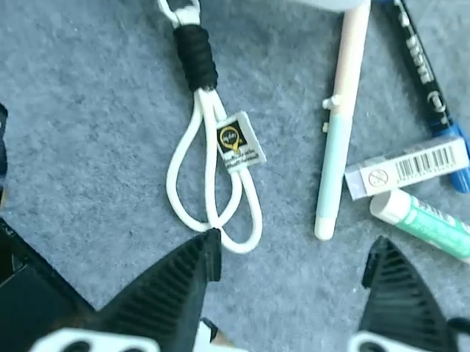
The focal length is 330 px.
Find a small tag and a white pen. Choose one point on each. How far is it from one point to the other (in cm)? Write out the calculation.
Small tag: at (240, 150), depth ≈ 17.9 cm
White pen: at (341, 104), depth ≈ 17.4 cm
Difference in the image plane ≈ 5.8 cm
Depth difference = 17.9 - 17.4 = 0.5 cm
Total distance = √(difference in the image plane² + depth difference²) = √(5.8² + 0.5²) = 5.8 cm
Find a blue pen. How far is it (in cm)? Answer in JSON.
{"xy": [439, 120], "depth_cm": 17.6}
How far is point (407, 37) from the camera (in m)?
0.168
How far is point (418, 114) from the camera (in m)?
0.184
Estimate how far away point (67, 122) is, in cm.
18.5
